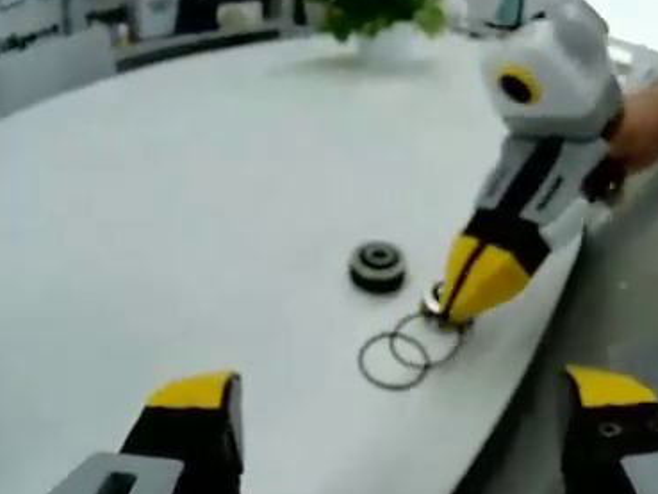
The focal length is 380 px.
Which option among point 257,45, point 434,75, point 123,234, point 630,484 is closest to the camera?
point 630,484

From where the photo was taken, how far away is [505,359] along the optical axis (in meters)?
0.226

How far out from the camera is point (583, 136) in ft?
0.560

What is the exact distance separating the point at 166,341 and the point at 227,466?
0.606 feet

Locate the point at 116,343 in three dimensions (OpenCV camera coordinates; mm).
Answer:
(-156, 73, 240)

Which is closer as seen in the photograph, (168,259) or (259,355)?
(259,355)

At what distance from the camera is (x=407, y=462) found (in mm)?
179

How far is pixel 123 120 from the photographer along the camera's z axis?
0.602 m

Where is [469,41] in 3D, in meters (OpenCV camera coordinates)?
(0.602, -0.903, 1.413)

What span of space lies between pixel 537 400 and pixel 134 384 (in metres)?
0.261

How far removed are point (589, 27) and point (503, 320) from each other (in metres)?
0.204

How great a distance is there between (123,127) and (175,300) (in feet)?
1.493

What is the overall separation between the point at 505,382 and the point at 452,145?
1.194 feet

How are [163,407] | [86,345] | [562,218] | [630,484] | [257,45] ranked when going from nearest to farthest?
1. [630,484]
2. [163,407]
3. [562,218]
4. [86,345]
5. [257,45]

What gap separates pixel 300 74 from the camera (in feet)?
2.681

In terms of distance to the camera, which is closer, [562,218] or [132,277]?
[562,218]

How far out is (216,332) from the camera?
253 millimetres

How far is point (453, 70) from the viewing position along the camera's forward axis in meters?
0.885

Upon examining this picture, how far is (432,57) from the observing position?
3.368 ft

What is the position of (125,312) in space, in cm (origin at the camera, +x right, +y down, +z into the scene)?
(-15.9, 5.5, 26.3)

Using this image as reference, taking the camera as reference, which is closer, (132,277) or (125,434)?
(125,434)

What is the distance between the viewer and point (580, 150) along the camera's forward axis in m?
0.172

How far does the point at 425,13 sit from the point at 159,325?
84.7 centimetres
